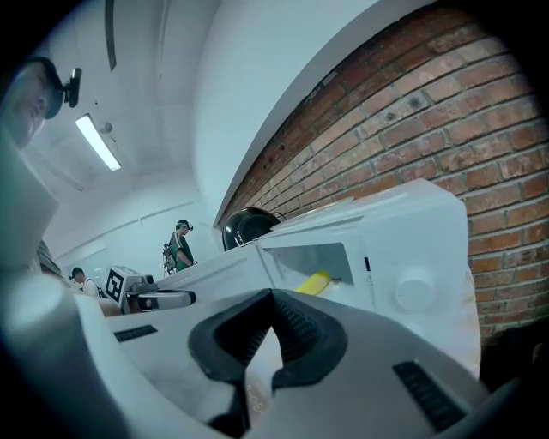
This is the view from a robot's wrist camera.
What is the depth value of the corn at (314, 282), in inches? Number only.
14.1
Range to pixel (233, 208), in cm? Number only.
147.1
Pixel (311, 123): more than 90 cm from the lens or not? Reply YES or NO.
NO
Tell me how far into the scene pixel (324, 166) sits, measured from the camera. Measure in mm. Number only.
459
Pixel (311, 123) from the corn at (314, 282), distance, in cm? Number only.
56.9
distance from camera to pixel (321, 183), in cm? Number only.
49.6
